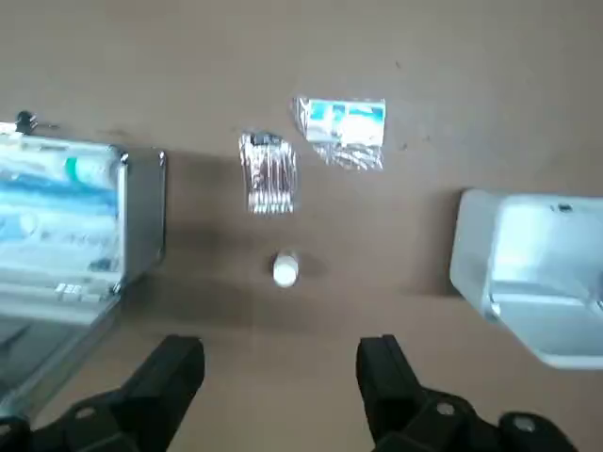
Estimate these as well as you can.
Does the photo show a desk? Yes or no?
Yes

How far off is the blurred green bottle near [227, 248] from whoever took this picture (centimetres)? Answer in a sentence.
I can't spot any blurred green bottle.

